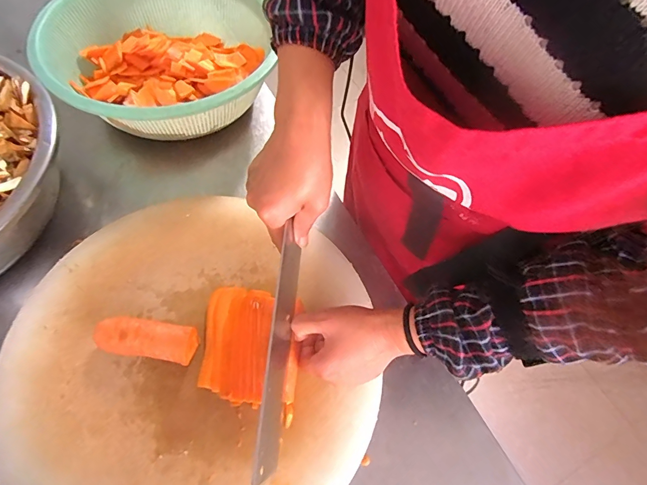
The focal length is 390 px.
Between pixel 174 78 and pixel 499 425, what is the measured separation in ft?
4.192

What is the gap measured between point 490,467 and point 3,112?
2.306 ft

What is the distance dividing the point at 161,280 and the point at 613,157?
1.493 ft

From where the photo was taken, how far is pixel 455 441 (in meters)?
0.435

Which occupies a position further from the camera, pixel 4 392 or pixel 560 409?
pixel 560 409

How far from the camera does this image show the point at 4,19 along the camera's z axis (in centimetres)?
74.6

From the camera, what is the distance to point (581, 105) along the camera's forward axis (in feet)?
0.504

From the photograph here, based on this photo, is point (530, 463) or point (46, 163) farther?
point (530, 463)

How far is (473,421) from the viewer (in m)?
0.444

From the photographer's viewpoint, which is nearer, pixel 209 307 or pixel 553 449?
pixel 209 307

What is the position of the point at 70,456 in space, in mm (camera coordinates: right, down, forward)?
(-245, 208, 376)

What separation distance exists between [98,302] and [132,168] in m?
0.233

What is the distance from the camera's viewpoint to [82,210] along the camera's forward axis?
0.545 meters

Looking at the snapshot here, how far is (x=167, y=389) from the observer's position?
1.368 feet

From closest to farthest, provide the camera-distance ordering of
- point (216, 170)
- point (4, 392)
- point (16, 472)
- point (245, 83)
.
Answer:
point (16, 472), point (4, 392), point (245, 83), point (216, 170)

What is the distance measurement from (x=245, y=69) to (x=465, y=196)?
51.9 centimetres

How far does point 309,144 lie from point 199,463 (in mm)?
329

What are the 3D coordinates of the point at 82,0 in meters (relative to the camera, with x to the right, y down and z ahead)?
(-0.373, -0.375, 0.599)

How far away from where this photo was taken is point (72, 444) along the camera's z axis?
15.01 inches

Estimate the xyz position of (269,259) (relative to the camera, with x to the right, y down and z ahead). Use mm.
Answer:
(-69, 22, 494)

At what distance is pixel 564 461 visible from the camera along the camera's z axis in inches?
46.12

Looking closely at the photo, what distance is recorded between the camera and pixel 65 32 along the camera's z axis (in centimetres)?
58.2

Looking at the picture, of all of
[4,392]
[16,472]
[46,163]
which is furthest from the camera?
[46,163]
